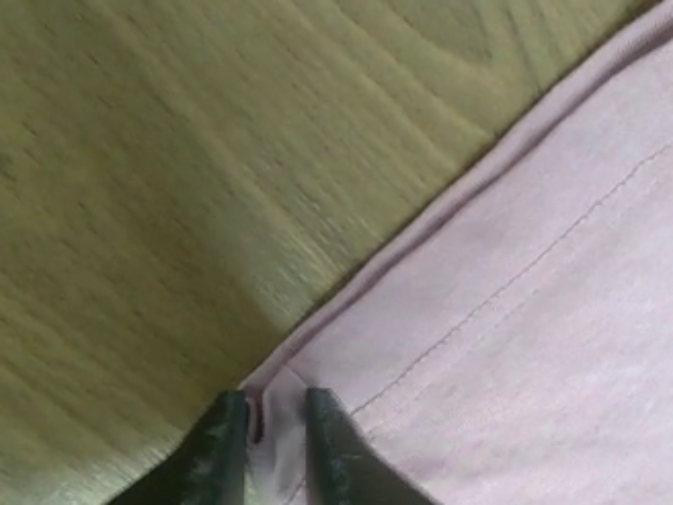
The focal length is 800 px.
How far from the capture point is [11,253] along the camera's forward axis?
12.9 cm

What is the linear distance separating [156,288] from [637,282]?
0.105m

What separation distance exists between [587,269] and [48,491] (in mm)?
118

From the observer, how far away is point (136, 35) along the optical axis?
12.9 centimetres

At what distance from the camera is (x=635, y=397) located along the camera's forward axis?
0.188 meters

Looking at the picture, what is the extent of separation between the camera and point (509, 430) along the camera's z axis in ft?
0.579

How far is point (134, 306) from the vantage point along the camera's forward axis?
139 millimetres

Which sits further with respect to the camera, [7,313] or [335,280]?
[335,280]

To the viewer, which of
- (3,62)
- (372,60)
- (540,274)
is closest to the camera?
(3,62)

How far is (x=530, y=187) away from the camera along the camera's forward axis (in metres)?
0.163

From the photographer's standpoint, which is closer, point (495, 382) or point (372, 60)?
point (372, 60)

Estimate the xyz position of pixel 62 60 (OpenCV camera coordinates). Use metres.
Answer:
(-0.044, -0.031, 0.126)

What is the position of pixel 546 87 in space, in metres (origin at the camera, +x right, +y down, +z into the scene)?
(0.040, -0.032, 0.161)

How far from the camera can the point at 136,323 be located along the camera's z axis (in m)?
0.140

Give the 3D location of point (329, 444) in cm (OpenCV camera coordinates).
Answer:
(-0.1, 2.7, 11.0)

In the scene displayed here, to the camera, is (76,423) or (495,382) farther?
(495,382)

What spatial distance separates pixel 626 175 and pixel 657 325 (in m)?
0.037

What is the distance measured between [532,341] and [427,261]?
0.108 ft

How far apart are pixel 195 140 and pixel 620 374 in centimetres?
11.1

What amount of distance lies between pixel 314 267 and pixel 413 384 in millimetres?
34

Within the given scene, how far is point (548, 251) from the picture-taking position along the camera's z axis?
169mm

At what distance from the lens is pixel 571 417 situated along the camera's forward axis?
0.182 metres

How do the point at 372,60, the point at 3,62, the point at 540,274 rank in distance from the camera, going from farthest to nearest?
the point at 540,274 > the point at 372,60 > the point at 3,62
